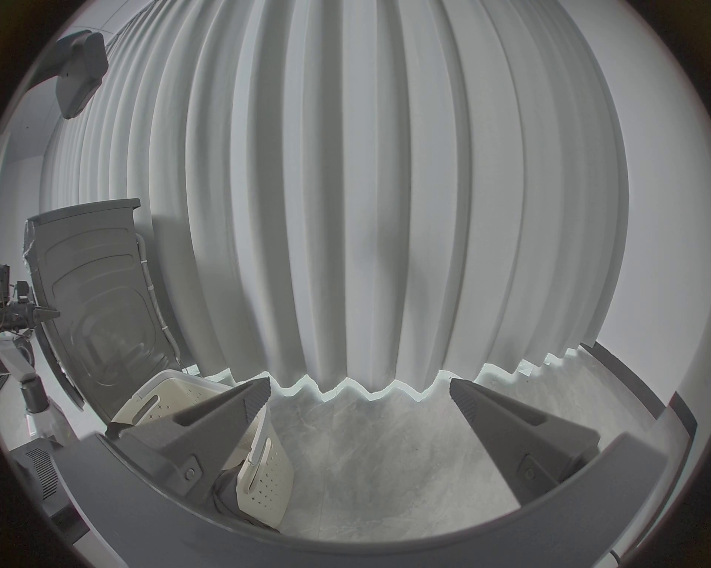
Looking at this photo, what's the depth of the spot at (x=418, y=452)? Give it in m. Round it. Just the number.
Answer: 0.48
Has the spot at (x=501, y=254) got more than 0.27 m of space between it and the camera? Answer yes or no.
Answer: yes
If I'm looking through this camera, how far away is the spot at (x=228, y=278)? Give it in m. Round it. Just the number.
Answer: 0.64
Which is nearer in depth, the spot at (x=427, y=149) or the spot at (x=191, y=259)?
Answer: spot at (x=427, y=149)
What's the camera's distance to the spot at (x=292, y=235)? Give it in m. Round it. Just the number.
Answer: 0.58
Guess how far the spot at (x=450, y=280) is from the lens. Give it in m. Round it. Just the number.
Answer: 0.56
